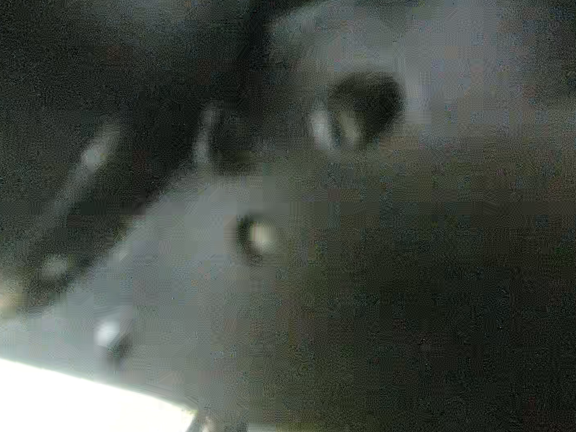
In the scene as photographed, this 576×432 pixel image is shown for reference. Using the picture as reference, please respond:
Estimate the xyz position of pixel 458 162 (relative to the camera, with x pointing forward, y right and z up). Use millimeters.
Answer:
(23, 15, 4)

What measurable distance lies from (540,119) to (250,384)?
3.4cm

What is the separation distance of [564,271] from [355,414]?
2.0 cm

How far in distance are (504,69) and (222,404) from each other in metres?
0.039

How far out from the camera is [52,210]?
3.0 centimetres

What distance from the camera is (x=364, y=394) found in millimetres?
23

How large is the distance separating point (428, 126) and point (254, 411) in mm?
30

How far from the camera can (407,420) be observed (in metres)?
0.022

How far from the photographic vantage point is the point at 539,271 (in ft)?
0.066

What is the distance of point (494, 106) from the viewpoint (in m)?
0.023

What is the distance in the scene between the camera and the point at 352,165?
2.6 centimetres

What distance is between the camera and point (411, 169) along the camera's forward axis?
0.079ft

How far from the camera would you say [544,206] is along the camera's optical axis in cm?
2.1

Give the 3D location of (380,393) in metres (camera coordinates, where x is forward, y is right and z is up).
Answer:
(0.023, 0.008, -0.014)

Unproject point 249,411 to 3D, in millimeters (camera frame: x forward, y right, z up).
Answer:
(27, -4, -18)

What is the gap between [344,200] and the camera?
26 mm
